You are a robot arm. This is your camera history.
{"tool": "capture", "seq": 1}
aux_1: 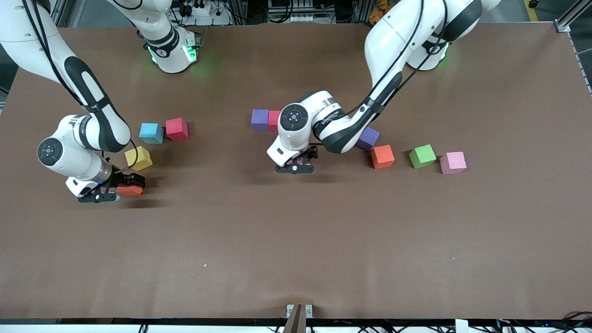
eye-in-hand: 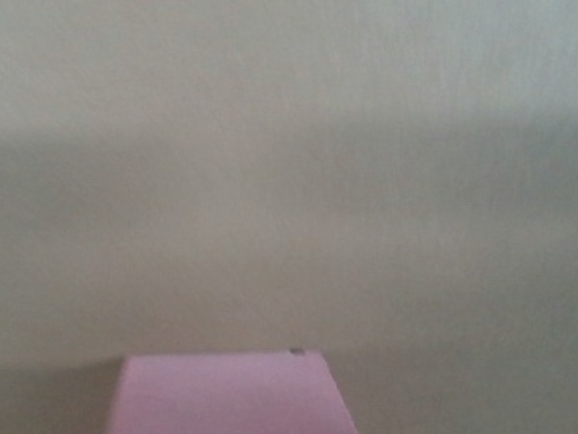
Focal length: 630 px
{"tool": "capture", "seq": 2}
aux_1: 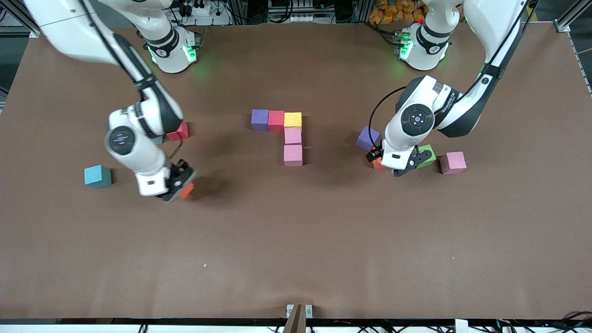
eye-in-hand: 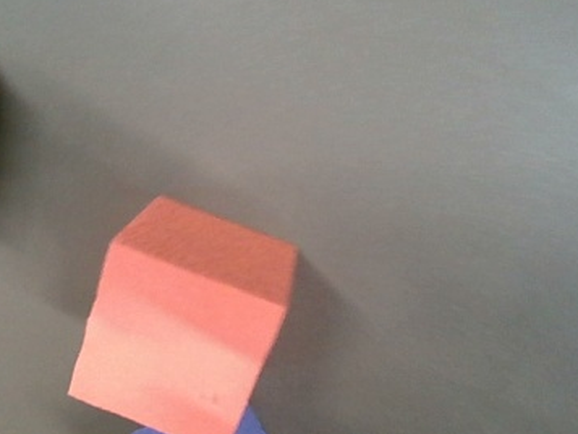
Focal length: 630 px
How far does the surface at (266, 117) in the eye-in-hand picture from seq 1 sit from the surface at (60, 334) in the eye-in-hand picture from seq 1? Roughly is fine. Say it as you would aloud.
ten centimetres

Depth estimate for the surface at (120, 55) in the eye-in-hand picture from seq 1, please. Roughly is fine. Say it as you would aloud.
eighteen centimetres

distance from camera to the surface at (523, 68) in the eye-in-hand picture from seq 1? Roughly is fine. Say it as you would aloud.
twenty centimetres

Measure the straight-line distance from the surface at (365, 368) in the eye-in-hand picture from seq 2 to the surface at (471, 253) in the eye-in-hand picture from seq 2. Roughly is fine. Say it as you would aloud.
six centimetres

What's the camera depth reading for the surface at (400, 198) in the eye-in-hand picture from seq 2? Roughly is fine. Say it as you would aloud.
twenty-five centimetres

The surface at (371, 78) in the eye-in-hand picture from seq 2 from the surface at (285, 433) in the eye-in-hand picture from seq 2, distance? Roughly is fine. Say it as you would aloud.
sixteen centimetres

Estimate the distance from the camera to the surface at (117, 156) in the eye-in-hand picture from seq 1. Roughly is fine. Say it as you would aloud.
nineteen centimetres

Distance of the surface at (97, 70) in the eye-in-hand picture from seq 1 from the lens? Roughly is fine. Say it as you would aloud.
eighteen centimetres

